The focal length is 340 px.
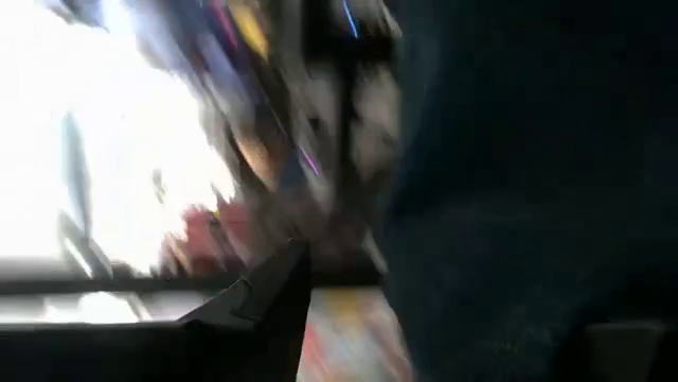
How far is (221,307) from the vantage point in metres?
0.062

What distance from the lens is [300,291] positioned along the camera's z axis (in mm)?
82

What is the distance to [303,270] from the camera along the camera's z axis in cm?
8.4

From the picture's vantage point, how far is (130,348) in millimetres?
34

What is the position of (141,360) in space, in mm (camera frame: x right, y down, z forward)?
(-20, 17, 35)

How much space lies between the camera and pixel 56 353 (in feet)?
0.113

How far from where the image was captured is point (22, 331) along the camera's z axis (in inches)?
1.33

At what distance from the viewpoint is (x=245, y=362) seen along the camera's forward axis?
0.049 metres

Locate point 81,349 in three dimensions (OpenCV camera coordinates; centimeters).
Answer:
(-2.6, 1.6, 3.4)

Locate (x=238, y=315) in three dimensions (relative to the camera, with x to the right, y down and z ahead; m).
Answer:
(-0.017, 0.021, 0.058)

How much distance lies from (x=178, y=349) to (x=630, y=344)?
51 millimetres

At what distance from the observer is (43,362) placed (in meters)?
0.035

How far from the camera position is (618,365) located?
4.1 cm
